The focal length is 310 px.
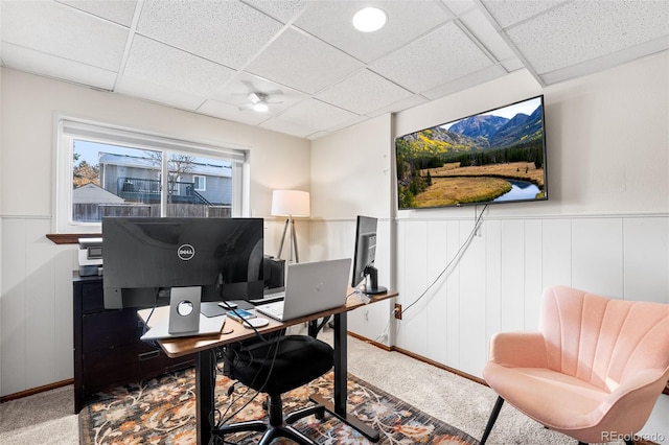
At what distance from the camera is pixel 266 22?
1.72 m

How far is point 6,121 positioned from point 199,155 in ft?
4.56

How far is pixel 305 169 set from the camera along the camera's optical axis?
4.00 meters

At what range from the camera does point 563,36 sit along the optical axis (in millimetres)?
1606

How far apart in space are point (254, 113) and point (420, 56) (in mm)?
1762

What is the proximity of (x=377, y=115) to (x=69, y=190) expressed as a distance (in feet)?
9.31

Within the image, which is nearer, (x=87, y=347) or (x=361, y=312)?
(x=87, y=347)

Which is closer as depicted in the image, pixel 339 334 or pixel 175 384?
pixel 339 334

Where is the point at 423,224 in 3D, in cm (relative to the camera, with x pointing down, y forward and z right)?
(1, 283, 82)

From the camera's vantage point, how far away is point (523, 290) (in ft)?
7.34

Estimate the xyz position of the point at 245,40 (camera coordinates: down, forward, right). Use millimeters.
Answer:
(-1114, 1880, -546)

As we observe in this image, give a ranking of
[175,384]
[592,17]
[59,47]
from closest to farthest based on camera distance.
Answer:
[592,17]
[59,47]
[175,384]

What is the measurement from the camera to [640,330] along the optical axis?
1522 millimetres

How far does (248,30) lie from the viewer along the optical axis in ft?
5.88

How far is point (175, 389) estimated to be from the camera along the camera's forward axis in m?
2.31

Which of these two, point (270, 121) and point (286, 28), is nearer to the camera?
point (286, 28)

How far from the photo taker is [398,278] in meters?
3.04

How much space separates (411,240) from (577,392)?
5.40 ft

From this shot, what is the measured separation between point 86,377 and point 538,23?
11.4 ft

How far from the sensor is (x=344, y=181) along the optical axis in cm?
356

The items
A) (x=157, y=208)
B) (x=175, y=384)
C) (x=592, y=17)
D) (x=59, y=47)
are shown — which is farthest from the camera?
(x=157, y=208)

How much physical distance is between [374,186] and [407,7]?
1.79 m

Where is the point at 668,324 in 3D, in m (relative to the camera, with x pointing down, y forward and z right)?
(0.48, 1.43, 1.56)
